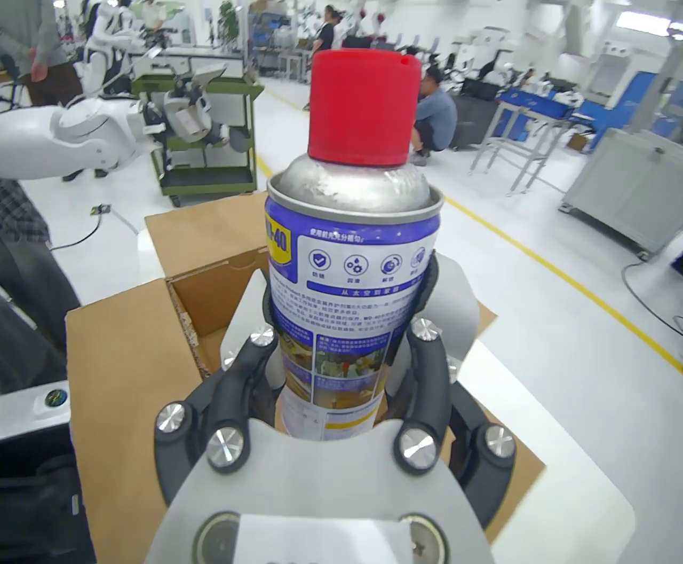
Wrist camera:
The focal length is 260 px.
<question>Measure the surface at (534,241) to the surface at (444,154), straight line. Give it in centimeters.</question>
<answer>I get 196.2 centimeters.</answer>
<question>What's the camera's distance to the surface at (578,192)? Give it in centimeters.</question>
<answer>That's 237.8 centimeters.</answer>
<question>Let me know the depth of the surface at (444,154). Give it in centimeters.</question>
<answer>That's 346.5 centimeters.</answer>
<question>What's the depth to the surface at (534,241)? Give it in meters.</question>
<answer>2.076 meters.</answer>
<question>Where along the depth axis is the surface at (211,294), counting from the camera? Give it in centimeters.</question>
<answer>Roughly 40.6 centimeters from the viewpoint.</answer>
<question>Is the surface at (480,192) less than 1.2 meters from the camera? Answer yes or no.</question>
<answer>No</answer>
